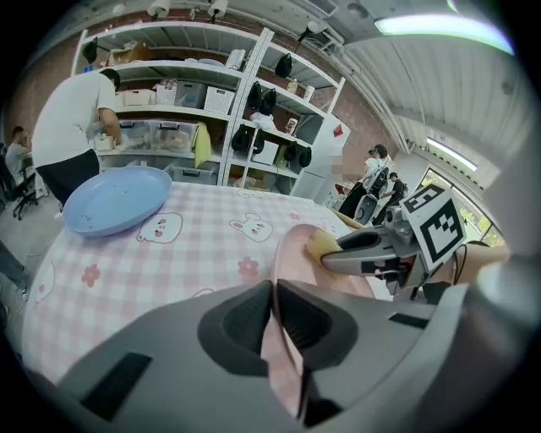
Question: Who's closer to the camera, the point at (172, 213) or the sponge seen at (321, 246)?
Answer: sponge seen at (321, 246)

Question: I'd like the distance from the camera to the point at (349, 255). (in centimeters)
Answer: 14.0

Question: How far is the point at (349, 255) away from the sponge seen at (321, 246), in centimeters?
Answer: 4.4

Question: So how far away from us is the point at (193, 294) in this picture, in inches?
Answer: 5.2

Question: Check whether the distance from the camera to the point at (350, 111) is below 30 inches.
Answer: no

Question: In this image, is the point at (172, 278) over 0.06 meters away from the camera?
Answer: yes

